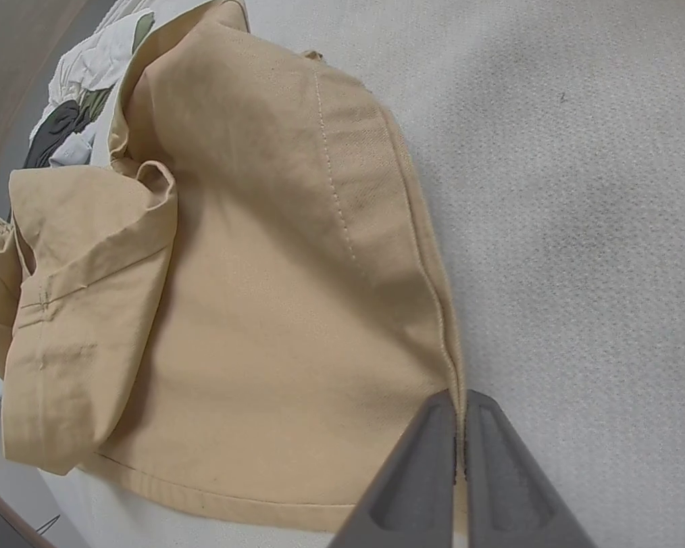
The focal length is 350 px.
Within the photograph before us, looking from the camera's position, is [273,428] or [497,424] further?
[273,428]

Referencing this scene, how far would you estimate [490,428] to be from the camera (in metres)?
0.074

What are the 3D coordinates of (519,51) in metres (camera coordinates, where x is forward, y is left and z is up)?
(0.103, -0.063, 0.084)

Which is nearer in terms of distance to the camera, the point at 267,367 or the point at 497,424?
the point at 497,424

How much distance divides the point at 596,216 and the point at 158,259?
0.199 meters

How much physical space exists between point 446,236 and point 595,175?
0.051 m

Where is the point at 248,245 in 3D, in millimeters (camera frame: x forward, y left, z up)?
(155, 41, 11)

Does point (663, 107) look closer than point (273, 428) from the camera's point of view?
Yes

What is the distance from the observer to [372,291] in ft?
0.337

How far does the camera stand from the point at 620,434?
71 millimetres

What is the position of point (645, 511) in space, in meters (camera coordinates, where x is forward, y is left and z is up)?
(0.063, -0.073, -0.070)

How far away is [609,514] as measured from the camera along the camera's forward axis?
6.9 centimetres

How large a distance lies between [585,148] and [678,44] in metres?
0.058

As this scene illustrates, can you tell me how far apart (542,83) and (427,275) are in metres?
0.080

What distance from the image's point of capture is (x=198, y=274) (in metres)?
0.175

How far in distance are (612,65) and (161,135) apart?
0.689 feet

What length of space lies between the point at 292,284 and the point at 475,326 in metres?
0.070

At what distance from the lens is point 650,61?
0.072 metres

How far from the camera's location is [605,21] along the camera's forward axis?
8.3cm

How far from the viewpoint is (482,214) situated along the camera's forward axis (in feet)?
0.338

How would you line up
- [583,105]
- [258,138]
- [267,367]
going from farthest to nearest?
[267,367]
[258,138]
[583,105]

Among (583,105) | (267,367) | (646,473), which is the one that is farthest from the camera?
(267,367)

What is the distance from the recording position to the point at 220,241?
0.168 metres
